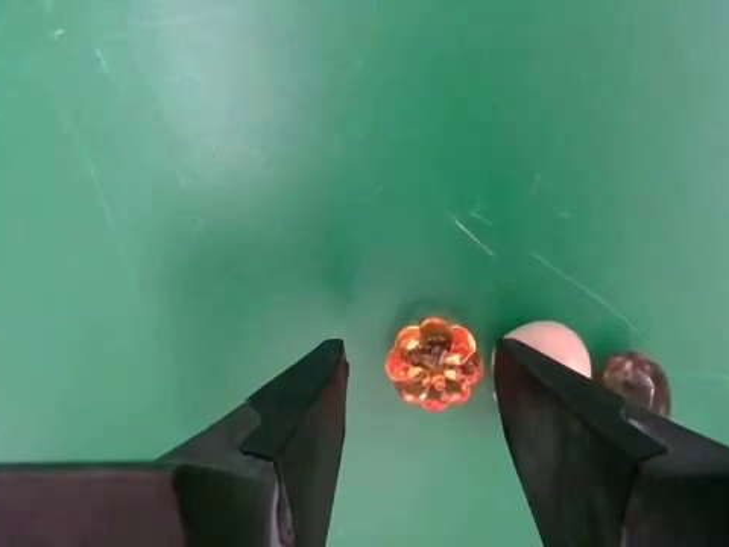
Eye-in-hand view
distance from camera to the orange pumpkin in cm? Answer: roughly 12 centimeters
